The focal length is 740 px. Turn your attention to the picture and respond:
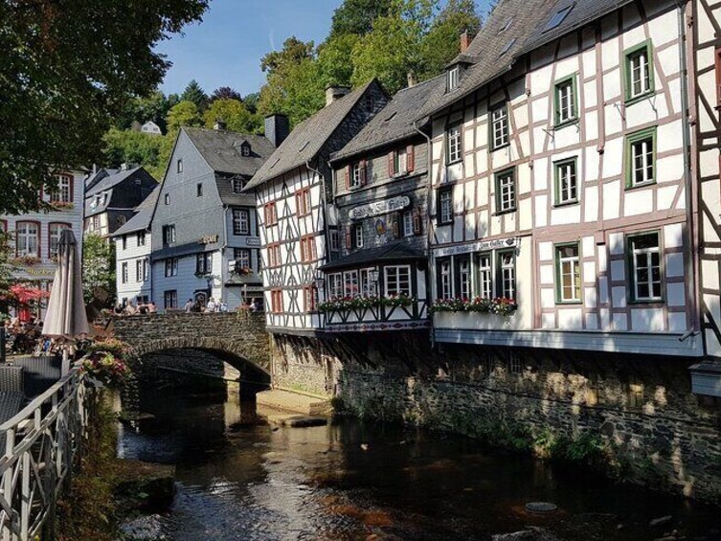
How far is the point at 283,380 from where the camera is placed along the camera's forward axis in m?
35.1

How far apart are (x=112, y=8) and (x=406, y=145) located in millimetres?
15600

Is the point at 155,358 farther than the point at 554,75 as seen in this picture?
Yes

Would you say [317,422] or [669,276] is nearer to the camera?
[669,276]

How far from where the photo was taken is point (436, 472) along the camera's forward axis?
1928 centimetres

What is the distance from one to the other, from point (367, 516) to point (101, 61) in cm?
1046

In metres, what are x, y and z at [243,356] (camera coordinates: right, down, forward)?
(-5.49, 4.05, 34.79)

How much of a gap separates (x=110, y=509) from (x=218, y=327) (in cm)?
2472

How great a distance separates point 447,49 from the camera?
151ft

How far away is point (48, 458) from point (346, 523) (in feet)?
32.1

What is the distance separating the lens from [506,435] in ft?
69.6

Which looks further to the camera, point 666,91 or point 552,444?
point 552,444

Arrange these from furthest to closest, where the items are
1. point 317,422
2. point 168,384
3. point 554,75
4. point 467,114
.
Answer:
point 168,384 → point 317,422 → point 467,114 → point 554,75

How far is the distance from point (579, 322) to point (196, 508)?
33.1ft

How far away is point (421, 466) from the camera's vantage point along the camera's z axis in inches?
789

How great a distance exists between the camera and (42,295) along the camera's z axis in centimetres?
3069

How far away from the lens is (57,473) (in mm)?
7334

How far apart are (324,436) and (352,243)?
7.99 m

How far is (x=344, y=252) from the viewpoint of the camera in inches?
1181

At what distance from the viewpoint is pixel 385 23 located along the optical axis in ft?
161

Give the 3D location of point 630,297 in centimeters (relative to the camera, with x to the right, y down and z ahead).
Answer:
(603, 60, 1646)

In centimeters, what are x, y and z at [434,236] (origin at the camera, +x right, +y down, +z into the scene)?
(241, -109, 2411)

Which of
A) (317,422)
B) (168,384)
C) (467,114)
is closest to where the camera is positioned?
(467,114)
